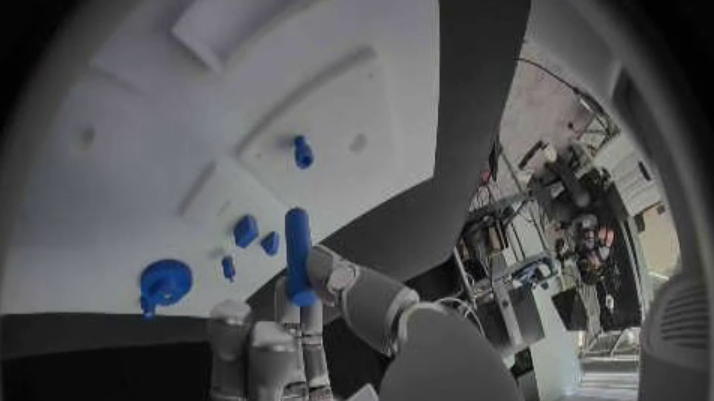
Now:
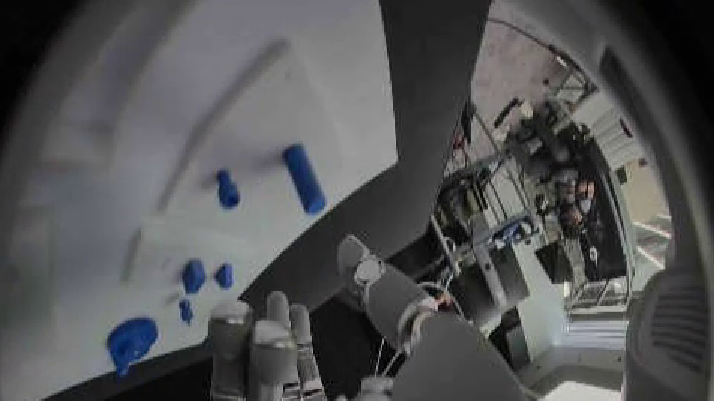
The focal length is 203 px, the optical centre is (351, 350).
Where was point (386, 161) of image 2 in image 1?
[425, 172]
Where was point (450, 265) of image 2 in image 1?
[469, 298]
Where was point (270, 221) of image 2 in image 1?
[322, 202]
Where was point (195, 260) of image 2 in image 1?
[251, 216]
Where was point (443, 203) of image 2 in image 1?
[466, 237]
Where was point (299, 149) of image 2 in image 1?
[363, 139]
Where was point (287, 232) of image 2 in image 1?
[332, 219]
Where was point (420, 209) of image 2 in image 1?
[446, 232]
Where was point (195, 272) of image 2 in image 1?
[250, 226]
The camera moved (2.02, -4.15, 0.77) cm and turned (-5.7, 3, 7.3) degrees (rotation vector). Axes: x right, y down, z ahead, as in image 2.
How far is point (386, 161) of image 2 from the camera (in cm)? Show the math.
In image 1: (425, 172)
Lens distortion: too large to triangulate
Depth by eye ≈ 18.4 cm
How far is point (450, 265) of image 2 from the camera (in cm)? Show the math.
In image 1: (469, 298)
Lens distortion: too large to triangulate
Depth by eye ≈ 100.0 cm
